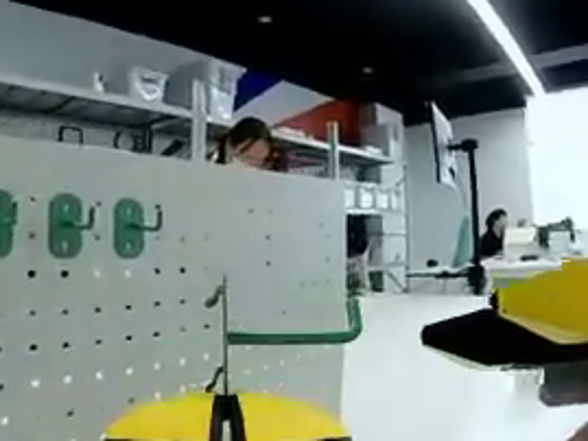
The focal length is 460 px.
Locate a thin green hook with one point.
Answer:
(267, 337)

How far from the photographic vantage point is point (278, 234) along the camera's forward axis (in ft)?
1.51

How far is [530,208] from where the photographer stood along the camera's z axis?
5212 mm

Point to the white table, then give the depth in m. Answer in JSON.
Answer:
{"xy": [475, 439], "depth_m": 0.590}

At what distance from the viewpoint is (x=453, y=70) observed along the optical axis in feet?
15.27

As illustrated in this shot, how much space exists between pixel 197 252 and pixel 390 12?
140.94 inches

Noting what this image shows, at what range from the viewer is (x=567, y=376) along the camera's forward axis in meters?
0.18

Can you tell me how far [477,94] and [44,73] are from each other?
482.5 cm

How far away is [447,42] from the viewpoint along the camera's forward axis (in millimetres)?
4004

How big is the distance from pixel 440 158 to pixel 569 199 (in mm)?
3965

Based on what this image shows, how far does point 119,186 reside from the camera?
320mm

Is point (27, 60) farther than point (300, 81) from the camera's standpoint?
No

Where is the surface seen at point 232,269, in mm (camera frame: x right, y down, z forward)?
(-54, 44, 410)

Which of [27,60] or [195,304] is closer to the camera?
[195,304]

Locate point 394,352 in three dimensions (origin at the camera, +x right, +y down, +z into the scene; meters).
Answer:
(0.265, 0.341, 1.145)

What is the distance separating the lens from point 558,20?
366.3 centimetres

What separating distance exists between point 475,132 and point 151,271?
603.1cm

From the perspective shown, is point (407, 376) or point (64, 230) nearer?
point (64, 230)

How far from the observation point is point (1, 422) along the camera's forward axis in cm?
24.2
